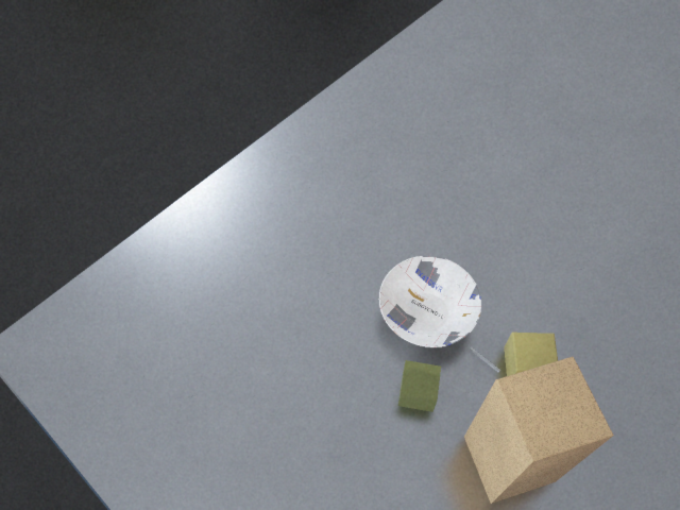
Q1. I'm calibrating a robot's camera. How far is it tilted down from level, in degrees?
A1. 60

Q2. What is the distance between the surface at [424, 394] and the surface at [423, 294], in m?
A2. 0.125

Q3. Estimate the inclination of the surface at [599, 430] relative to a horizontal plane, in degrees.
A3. 0

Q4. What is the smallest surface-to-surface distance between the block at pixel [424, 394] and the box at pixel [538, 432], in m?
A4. 0.037

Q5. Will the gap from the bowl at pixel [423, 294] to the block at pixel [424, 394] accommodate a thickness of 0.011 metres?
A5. Yes.

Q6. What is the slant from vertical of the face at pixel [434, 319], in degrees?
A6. 90

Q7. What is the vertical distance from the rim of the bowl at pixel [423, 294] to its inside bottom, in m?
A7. 0.029

